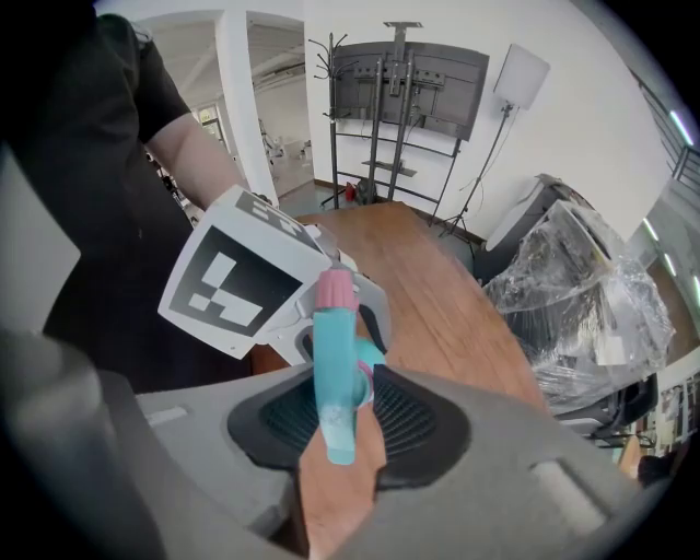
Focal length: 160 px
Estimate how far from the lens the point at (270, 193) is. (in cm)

169.9 cm from the camera.

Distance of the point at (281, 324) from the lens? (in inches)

About 5.0 in.

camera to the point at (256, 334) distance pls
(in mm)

It's roughly 89 mm from the lens.

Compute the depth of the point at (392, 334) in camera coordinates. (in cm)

32.0 cm.

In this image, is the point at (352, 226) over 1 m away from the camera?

no

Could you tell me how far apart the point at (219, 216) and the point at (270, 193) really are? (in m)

Looks like 2.154 m.

